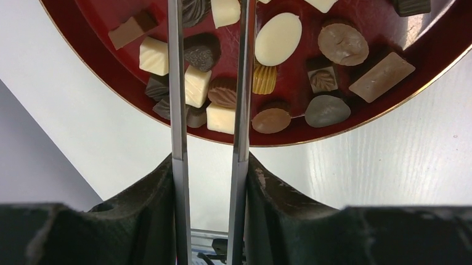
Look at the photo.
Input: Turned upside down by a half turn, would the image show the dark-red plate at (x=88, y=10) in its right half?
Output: yes
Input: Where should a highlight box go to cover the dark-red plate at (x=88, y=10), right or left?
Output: left
